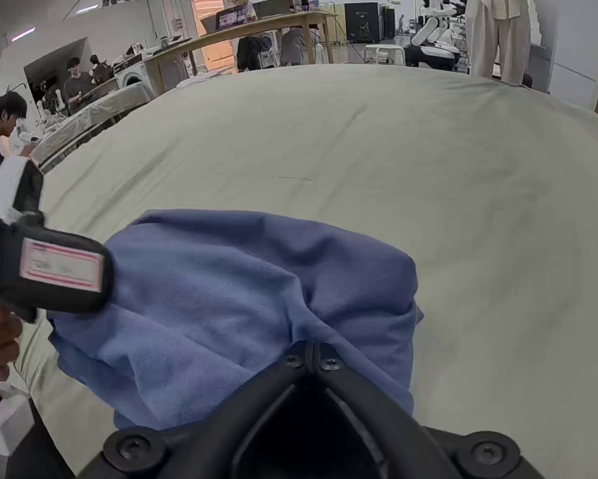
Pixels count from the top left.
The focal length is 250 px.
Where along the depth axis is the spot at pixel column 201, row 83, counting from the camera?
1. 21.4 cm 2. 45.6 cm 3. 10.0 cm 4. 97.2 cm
4. 97.2 cm
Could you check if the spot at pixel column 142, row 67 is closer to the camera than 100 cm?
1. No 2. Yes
1. No
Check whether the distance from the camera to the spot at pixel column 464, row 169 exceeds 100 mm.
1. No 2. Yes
2. Yes
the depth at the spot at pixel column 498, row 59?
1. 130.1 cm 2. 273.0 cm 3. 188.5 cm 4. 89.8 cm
4. 89.8 cm
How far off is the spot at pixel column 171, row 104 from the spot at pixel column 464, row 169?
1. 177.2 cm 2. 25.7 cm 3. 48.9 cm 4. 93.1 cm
4. 93.1 cm
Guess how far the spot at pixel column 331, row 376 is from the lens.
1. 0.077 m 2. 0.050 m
1. 0.077 m
